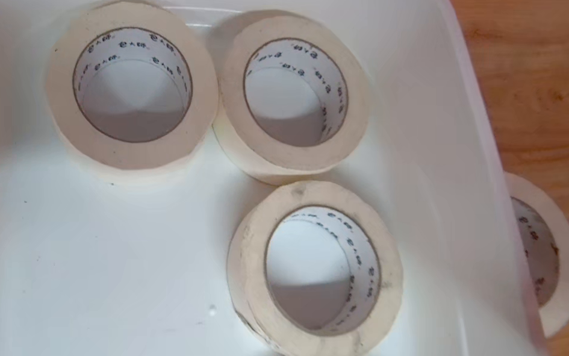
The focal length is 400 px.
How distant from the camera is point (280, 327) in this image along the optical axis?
0.254 meters

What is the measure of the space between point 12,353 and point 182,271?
0.121m

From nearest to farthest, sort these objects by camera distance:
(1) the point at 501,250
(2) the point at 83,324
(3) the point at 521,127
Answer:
(2) the point at 83,324
(1) the point at 501,250
(3) the point at 521,127

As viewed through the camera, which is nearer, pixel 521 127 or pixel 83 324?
pixel 83 324

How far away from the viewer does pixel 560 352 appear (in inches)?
14.62

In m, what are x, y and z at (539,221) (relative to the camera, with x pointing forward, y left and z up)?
(0.360, -0.187, -0.033)

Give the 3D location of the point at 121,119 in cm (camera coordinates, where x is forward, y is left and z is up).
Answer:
(29.2, 12.4, 4.2)

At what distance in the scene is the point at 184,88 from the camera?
0.992 ft

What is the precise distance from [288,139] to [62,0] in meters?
0.197

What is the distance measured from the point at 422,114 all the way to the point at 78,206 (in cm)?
25.4

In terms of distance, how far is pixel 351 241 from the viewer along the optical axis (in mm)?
312

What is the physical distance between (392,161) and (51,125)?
0.859 feet

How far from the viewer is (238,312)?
0.276 meters

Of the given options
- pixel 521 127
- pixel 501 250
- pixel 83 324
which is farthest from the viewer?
pixel 521 127

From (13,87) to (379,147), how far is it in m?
0.285

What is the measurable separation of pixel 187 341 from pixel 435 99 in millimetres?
232

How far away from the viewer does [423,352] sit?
31.4 centimetres

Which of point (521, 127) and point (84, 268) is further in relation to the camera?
point (521, 127)

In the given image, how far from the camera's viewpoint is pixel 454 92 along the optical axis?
1.000ft

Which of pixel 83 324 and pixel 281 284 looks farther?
pixel 281 284

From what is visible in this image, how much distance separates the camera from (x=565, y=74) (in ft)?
1.543

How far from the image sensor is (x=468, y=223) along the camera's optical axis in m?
0.293

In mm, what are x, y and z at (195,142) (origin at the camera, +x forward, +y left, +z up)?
(272, 62, 23)
